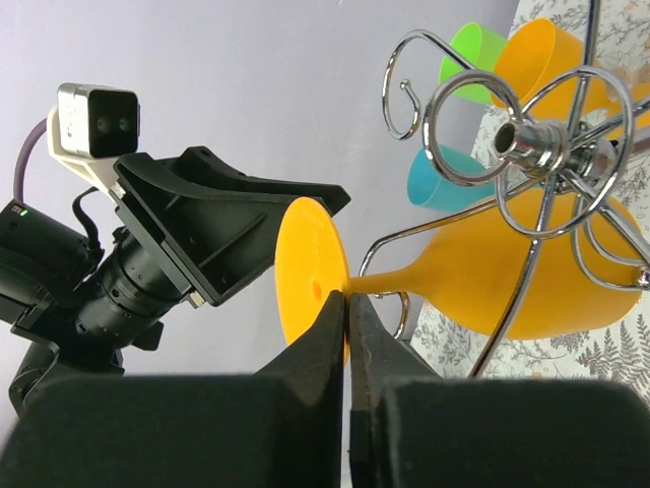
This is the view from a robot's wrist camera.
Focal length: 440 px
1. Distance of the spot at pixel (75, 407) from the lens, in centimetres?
3
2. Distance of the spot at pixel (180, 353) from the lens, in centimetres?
75
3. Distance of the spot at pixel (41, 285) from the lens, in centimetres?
29
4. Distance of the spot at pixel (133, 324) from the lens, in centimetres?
32
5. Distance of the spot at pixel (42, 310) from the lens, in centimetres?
30
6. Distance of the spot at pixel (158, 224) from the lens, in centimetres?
26
